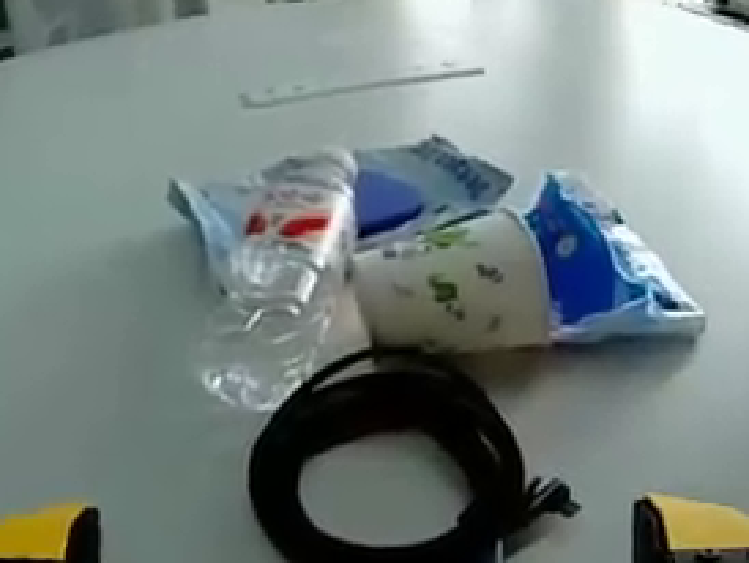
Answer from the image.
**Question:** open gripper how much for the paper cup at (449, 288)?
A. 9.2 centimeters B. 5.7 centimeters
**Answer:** B

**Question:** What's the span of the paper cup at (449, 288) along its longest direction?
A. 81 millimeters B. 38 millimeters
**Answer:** A

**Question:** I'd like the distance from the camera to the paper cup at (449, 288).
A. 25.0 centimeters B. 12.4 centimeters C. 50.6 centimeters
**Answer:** A

